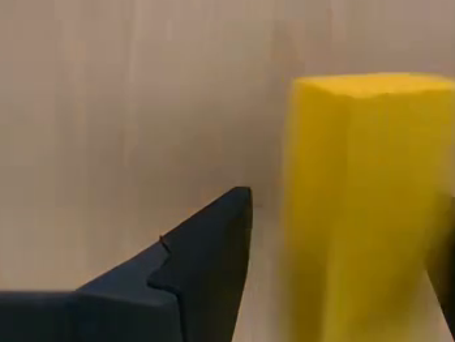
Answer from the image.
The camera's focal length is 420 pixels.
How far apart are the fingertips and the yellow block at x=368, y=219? Around 3.0 centimetres
